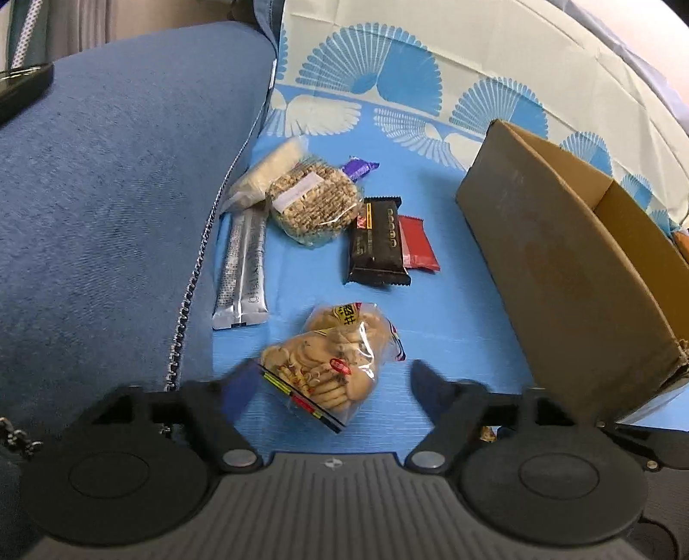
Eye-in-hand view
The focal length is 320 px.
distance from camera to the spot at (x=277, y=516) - 4.2 cm
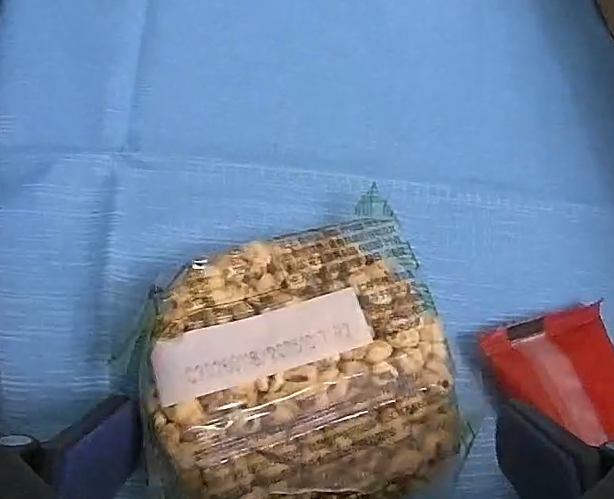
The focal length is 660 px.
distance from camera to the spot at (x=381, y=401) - 13.8 cm
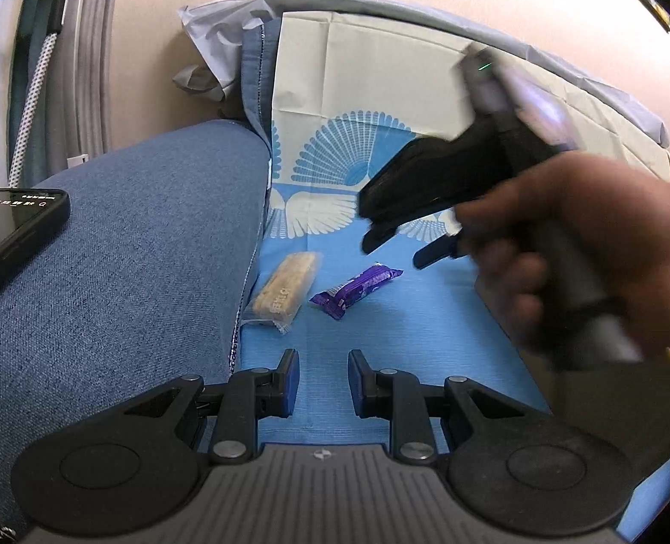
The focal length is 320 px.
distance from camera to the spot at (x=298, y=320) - 32.2 cm
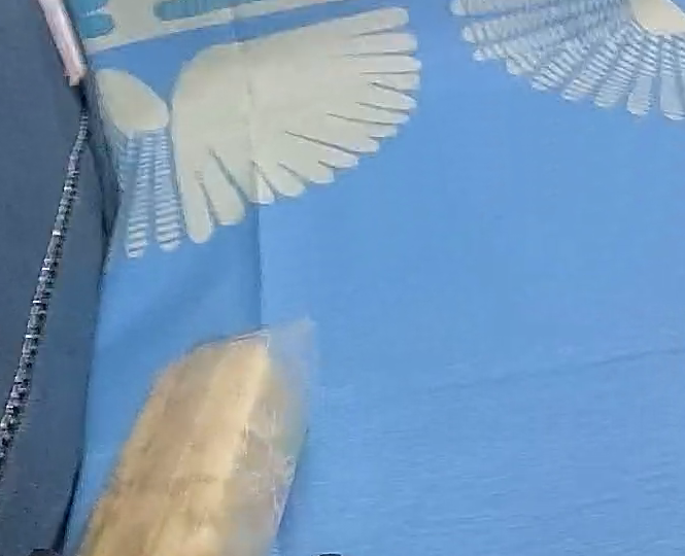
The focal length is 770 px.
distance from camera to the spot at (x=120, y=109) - 37.9 cm
